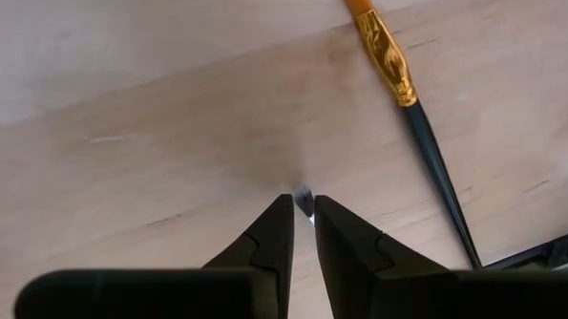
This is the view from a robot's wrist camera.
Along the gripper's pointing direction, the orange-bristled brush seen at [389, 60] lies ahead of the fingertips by 7 mm.
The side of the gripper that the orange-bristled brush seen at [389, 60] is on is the right.
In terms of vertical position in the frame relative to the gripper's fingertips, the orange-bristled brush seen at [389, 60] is further up.
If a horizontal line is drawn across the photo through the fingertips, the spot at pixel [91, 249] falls below it.
